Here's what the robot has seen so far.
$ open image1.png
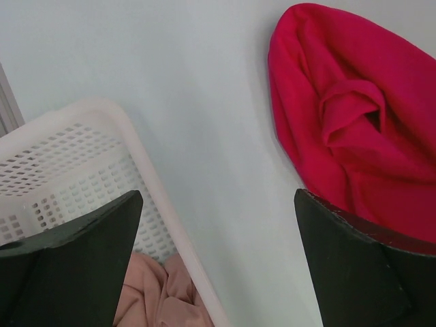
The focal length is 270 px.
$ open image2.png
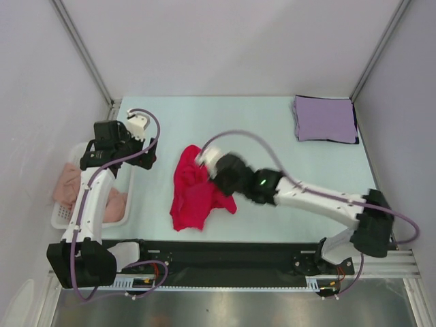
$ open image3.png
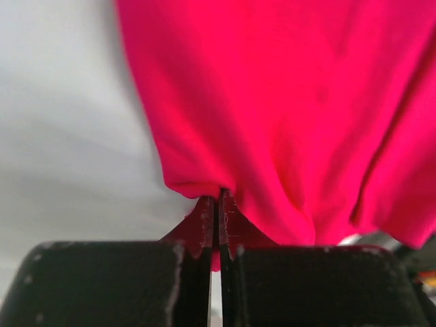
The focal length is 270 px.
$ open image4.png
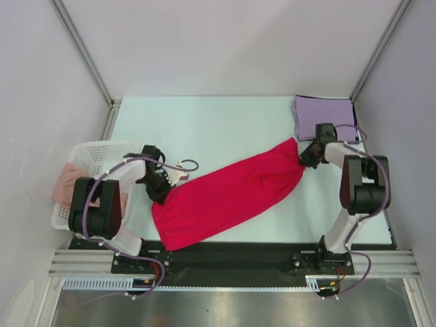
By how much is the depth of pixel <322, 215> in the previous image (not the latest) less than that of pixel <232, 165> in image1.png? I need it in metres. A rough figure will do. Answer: 0.16 meters
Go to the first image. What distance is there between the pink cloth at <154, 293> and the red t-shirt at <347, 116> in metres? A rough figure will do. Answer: 0.30 meters
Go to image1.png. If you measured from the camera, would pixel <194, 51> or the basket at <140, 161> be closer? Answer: the basket at <140, 161>
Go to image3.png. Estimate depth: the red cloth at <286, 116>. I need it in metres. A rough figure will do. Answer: 0.13 meters
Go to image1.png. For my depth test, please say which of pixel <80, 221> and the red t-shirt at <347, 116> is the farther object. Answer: the red t-shirt at <347, 116>
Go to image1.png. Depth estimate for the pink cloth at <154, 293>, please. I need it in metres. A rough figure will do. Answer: 0.32 meters
